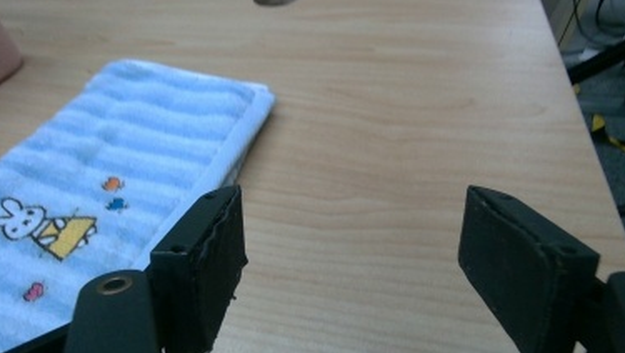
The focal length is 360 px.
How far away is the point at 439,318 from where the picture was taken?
0.144m

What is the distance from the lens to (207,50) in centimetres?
31.2

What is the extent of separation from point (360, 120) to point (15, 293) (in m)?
0.193

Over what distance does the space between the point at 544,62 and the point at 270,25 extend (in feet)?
0.736

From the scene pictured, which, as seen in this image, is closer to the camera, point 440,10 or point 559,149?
point 559,149

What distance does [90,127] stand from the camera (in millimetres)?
220

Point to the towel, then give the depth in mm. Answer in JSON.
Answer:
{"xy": [94, 212], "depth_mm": 178}

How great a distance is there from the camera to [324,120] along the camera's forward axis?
0.235 m

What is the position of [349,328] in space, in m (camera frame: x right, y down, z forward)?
(0.015, 0.062, 0.145)

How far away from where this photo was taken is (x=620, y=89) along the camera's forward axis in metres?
1.143

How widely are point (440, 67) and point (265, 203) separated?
0.167m

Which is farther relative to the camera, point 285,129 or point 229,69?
point 229,69

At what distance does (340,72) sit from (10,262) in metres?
0.222

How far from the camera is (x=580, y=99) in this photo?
1.132 meters

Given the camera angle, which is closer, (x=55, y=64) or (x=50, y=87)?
(x=50, y=87)

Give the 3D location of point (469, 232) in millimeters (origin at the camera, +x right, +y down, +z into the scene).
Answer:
(40, 14, 91)

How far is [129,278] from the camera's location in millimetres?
66

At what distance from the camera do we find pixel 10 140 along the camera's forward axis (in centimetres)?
25.1
